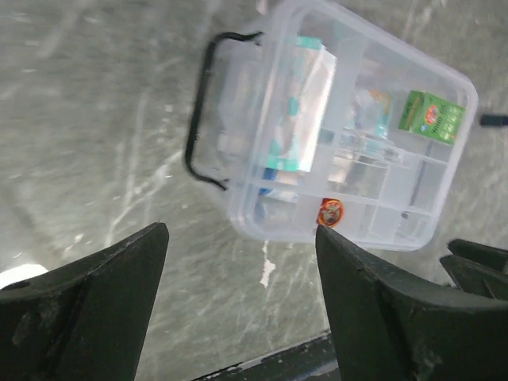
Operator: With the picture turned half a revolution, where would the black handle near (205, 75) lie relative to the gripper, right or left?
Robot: right
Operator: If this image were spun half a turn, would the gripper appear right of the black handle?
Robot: no
